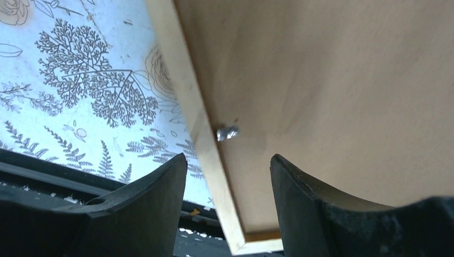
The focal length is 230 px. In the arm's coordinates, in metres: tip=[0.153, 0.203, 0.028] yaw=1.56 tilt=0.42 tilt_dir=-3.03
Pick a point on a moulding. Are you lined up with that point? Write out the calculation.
Moulding: at (193, 107)
Spot straight below the gripper: (230, 141)
Gap right in the picture ~ -0.024 m
Gap up in the picture ~ 0.029 m
Picture right, in the arm's axes = (cos(yaw), sin(yaw)) = (cos(1.56), sin(1.56)) = (0.011, 1.000)
Picture up, in the arm's axes = (-sin(yaw), cos(yaw)) = (-1.000, 0.011)
Move = gap right * picture right + gap up * picture up = -0.024 * (0.011, 1.000) + 0.029 * (-1.000, 0.011) = (-0.029, -0.024) m
Goal = tip + move = (0.153, 0.203) + (-0.029, -0.024) = (0.124, 0.179) m
Length of the move = sqrt((-0.029)**2 + (-0.024)**2) = 0.038 m
Lined up (within 0.02 m)? 0.038 >= 0.02, so no
